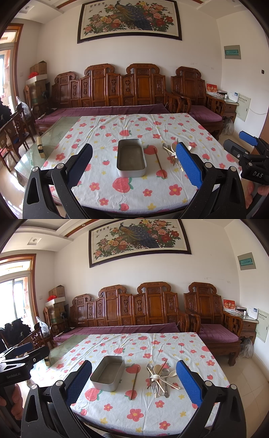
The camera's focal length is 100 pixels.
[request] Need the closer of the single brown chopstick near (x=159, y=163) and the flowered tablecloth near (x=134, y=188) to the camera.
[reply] Between the single brown chopstick near (x=159, y=163) and the flowered tablecloth near (x=134, y=188), the one more in the foreground is the flowered tablecloth.
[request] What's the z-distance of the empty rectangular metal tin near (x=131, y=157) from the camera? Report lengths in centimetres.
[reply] Relative to the camera, the empty rectangular metal tin near (x=131, y=157) sits at a depth of 48.6 cm.
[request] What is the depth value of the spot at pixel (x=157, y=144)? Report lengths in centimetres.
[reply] Seen from the camera, the spot at pixel (x=157, y=144) lies at a depth of 58.0 cm.
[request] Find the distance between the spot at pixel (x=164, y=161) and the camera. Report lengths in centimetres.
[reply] The camera sees the spot at pixel (x=164, y=161) at a depth of 45.6 cm.
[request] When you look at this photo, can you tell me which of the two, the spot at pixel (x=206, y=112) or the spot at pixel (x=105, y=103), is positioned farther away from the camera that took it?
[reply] Of the pair the spot at pixel (x=206, y=112) and the spot at pixel (x=105, y=103), the one farther out is the spot at pixel (x=105, y=103).
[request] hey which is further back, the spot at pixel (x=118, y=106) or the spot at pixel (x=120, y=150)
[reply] Looking at the spot at pixel (x=118, y=106) and the spot at pixel (x=120, y=150), the one further back is the spot at pixel (x=118, y=106).
